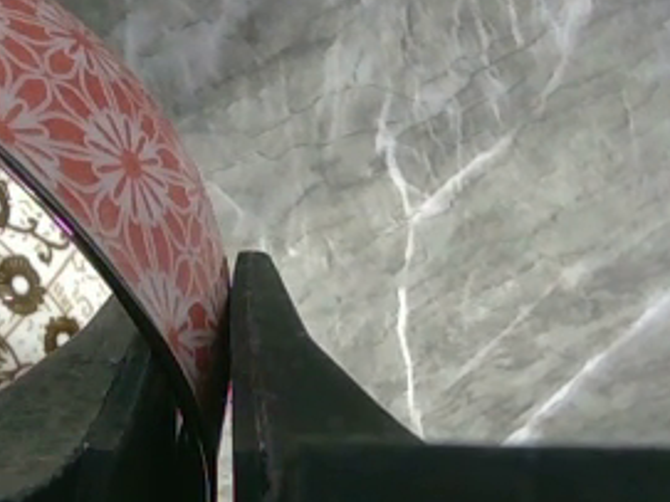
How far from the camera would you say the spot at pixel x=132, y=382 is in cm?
The z-distance from the camera to the spot at pixel x=132, y=382 is 9.1 centimeters.

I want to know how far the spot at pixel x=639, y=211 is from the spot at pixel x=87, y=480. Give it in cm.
In the real scene, the spot at pixel x=639, y=211 and the spot at pixel x=87, y=480 are separated by 19.1 centimeters, point to point.

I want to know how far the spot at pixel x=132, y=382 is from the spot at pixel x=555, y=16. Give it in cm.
The actual distance between the spot at pixel x=132, y=382 and the spot at pixel x=555, y=16 is close to 13.5 centimeters.

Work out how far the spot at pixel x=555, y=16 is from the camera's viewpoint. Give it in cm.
The spot at pixel x=555, y=16 lies at roughly 19.5 centimeters from the camera.

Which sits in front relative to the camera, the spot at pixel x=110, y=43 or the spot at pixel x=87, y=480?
Weighing the spot at pixel x=110, y=43 against the spot at pixel x=87, y=480 for camera distance, the nearer is the spot at pixel x=87, y=480.

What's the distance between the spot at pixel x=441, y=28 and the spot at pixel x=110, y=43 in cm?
The spot at pixel x=441, y=28 and the spot at pixel x=110, y=43 are 6.6 centimeters apart.

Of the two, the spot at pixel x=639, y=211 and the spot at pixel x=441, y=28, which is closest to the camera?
Between the spot at pixel x=639, y=211 and the spot at pixel x=441, y=28, the one closer to the camera is the spot at pixel x=441, y=28.

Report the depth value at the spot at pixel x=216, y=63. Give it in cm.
The camera is separated from the spot at pixel x=216, y=63 by 19.2 centimeters.

